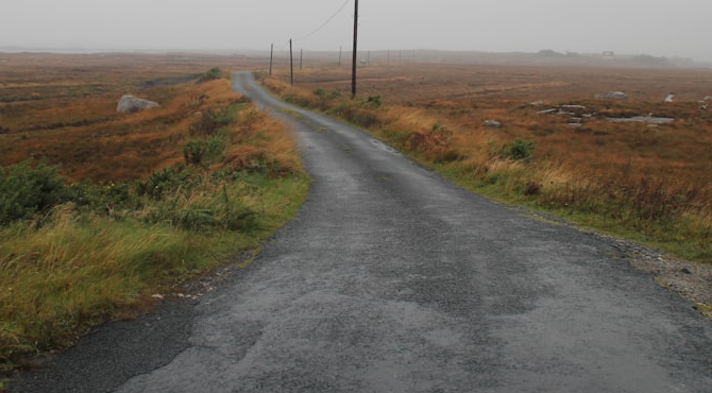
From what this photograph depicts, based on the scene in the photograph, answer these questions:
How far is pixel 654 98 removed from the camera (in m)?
73.3

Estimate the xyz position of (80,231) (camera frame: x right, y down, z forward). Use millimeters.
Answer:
(-3868, 485, 7810)

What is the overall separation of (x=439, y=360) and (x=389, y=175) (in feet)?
38.2

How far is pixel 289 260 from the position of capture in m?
8.59

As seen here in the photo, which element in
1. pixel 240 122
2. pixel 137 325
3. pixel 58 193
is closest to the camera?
pixel 137 325

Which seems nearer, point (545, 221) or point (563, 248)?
point (563, 248)

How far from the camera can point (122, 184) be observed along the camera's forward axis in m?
14.4

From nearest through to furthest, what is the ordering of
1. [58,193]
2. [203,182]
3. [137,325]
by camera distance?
[137,325]
[58,193]
[203,182]

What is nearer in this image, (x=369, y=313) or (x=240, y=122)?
(x=369, y=313)

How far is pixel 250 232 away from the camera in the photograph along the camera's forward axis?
32.9 feet

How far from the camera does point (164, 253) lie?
7.88m

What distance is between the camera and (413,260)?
8612 mm

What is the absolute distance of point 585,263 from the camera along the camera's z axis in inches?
342

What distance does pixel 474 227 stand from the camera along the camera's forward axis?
10.8m

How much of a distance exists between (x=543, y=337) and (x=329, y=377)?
7.65 ft

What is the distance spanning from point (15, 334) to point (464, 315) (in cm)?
460

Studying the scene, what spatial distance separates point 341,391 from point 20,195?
7.48 metres

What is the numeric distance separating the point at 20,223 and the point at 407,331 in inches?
227

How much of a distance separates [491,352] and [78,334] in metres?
4.11

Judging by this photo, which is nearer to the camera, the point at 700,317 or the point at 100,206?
the point at 700,317

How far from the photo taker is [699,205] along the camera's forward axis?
40.9 feet

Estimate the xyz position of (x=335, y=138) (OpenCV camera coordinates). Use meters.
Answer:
(-0.92, -2.46, 24.76)

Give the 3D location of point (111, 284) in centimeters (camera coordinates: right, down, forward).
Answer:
(-292, 105, 667)
